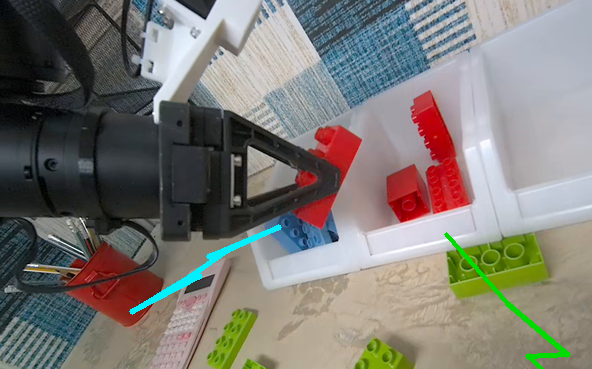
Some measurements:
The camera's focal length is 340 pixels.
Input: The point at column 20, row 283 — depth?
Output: 54.2 cm
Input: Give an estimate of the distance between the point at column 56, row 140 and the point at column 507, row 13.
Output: 49.3 cm
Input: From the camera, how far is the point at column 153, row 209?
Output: 19.7 cm
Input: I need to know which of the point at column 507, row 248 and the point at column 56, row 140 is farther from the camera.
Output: the point at column 507, row 248
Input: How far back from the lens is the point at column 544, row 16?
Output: 27.8 cm
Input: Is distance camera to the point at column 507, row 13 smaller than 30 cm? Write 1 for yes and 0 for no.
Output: 0
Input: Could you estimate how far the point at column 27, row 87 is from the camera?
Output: 19.0 cm
